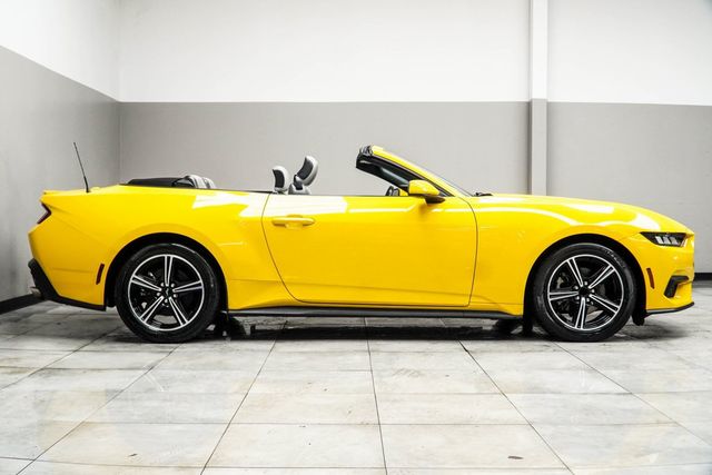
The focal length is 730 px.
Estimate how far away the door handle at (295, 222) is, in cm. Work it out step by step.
Edges: (270, 221), (314, 221)
True size ≈ 28.5 cm
Size in the image = 314 - 270 = 44 px
Distance = focal length × true size / size in the image = 730 × 28.5 / 44 = 472.8 cm
